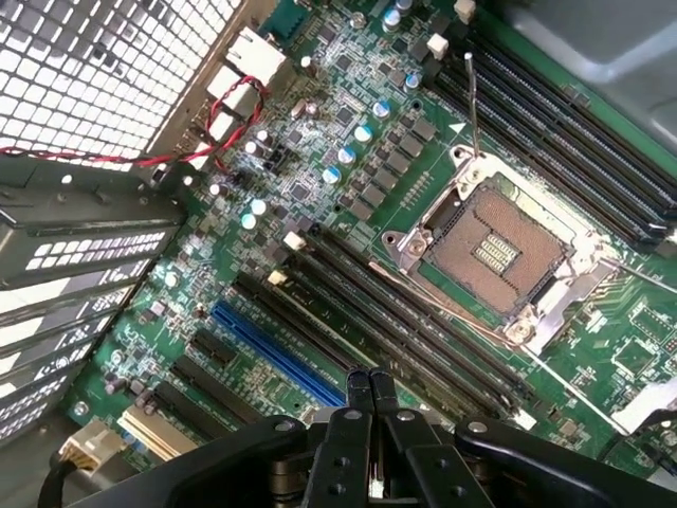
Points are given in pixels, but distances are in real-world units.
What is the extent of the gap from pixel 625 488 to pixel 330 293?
158 millimetres

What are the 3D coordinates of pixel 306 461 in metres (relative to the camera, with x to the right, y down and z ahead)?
(-0.008, 0.048, 0.098)

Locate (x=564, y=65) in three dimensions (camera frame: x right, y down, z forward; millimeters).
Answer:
(111, -95, 203)

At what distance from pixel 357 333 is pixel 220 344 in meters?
0.077

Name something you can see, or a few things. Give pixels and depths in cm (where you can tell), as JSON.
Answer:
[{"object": "red wire", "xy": [157, 160]}, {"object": "silver-framed brown socket", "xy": [497, 249], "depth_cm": 21.6}, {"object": "green motherboard", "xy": [350, 159], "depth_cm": 20.9}]

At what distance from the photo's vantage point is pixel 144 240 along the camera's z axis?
0.202 metres

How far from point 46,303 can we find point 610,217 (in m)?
0.259

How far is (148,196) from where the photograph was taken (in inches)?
8.34

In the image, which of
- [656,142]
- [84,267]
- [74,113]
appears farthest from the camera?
[656,142]

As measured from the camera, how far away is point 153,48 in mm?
151

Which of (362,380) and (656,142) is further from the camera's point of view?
(656,142)

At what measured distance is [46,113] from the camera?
130 mm

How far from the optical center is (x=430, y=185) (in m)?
0.216

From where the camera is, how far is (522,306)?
0.703ft

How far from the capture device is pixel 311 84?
0.216 metres

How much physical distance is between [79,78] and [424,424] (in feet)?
0.482

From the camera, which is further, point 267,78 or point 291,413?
point 291,413

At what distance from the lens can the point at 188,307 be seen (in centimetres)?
23.6
